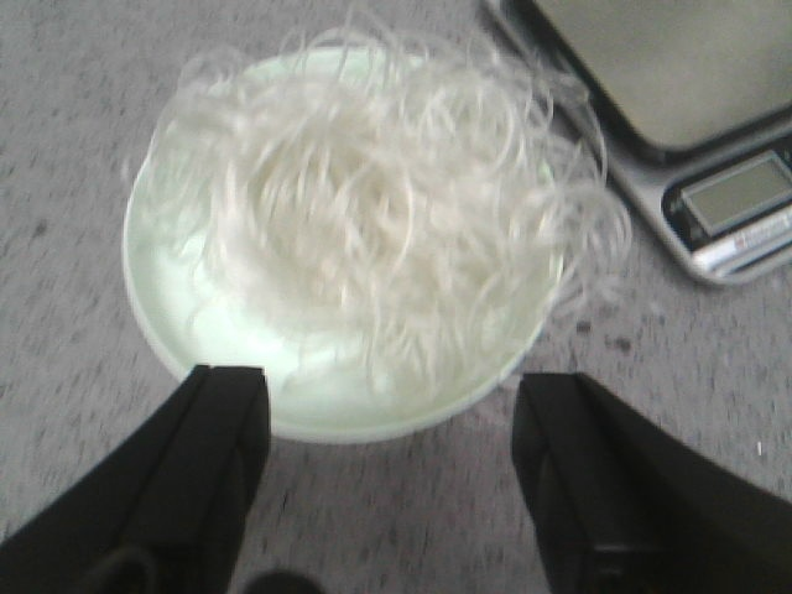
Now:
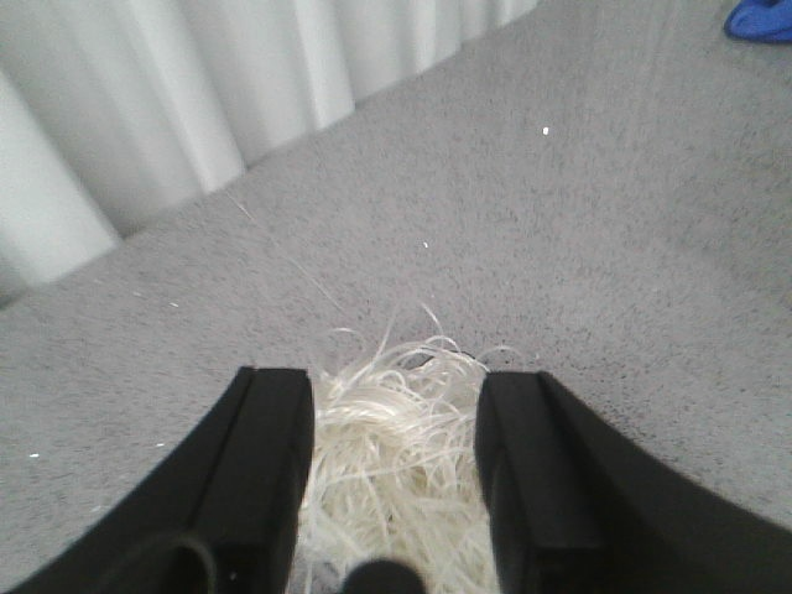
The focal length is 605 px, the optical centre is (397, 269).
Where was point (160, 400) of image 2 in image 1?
out of view
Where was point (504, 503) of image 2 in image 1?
on the gripper
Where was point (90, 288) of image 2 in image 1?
out of view
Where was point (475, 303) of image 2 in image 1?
out of view
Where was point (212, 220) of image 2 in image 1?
out of view
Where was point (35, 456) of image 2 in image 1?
out of view
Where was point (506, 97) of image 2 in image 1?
out of view
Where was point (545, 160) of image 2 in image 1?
out of view
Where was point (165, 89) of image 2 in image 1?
out of view
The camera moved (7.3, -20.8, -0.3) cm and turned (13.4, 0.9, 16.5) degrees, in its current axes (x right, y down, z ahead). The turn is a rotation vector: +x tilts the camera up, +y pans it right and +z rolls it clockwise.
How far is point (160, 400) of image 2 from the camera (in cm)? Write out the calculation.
Match in image 1: out of view, so can't triangulate
Estimated depth ~ 43.2 cm
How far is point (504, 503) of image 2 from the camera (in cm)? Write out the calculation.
Match in image 1: it moves with the camera, so can't triangulate
Estimated depth ~ 9.1 cm
